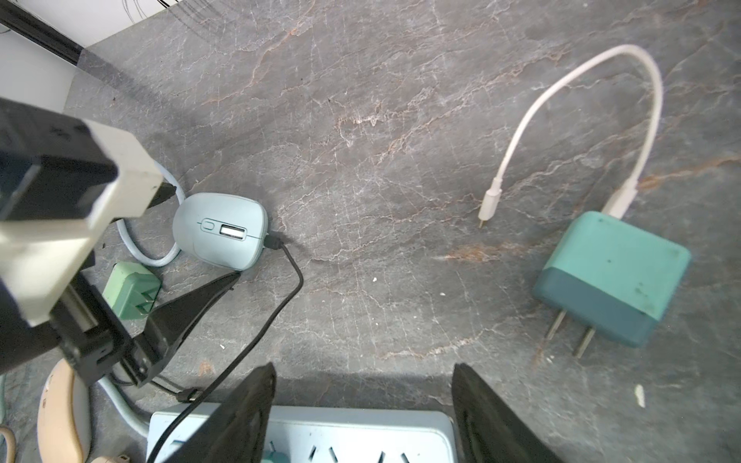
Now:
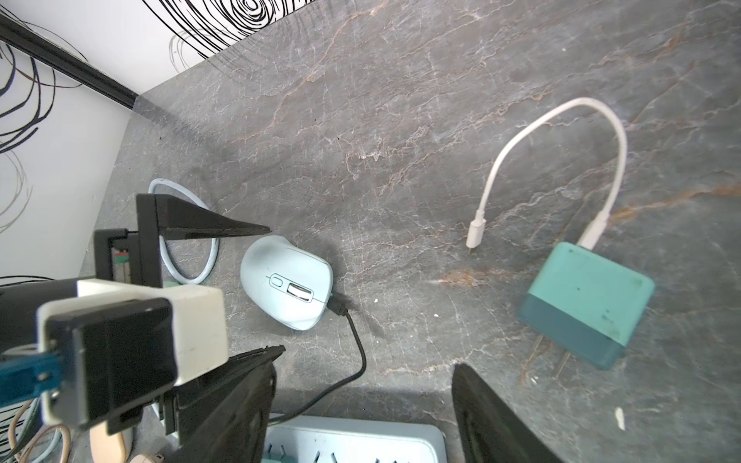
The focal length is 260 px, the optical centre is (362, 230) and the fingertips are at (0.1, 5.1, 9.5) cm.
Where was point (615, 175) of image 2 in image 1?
[645, 138]
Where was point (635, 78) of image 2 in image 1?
[663, 37]
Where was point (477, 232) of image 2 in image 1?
[493, 202]
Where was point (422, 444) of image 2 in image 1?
[434, 434]
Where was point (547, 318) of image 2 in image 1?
[574, 293]
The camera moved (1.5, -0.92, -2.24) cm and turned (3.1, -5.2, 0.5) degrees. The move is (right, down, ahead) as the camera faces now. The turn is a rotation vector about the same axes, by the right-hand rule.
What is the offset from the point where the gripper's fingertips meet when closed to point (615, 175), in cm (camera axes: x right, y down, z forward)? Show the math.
Same point in image 1: (645, 138)
Lens distortion: small
Corrected for the turn = (645, 138) rotated by (-3.1, 5.2, -0.5) degrees = (695, 141)
Parallax in x = 695 - 615 = 80 px
Pixels from centre = 695 - 362 = 333 px
Depth = (focal length * move right - pixels from centre * move ahead) / parallax = (260 * 1.5 - 333 * (-2.24)) / 80 = (390 - (-745.92)) / 80 = 1135.92 / 80 = 14.2 cm
Right of the camera ~ 13.9 cm
Down from the camera ~ -2.8 cm
From the fingertips = (right, down, depth) - fingertips = (13.9, -2.8, 14.2) - (0.1, 5.1, 9.5) = (13.8, -7.9, 4.7) cm
Is that point where the fingertips would close? no
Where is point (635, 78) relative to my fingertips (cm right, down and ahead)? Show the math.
Same point in image 1: (663, 37)
Lens distortion: small
Corrected for the turn = (663, 37) rotated by (-3.1, 5.2, -0.5) degrees = (708, 34)
Parallax in x = 708 - 635 = 73 px
Pixels from centre = 708 - 362 = 346 px
Depth = (focal length * move right - pixels from centre * move ahead) / parallax = (260 * 1.5 - 346 * (-2.24)) / 73 = (390 - (-775.04)) / 73 = 1165.04 / 73 = 16.0 cm
Right of the camera ~ 16.9 cm
Down from the camera ~ -8.8 cm
From the fingertips = (right, down, depth) - fingertips = (16.9, -8.8, 16.0) - (0.1, 5.1, 9.5) = (16.8, -13.9, 6.5) cm
Is that point where the fingertips would close? no
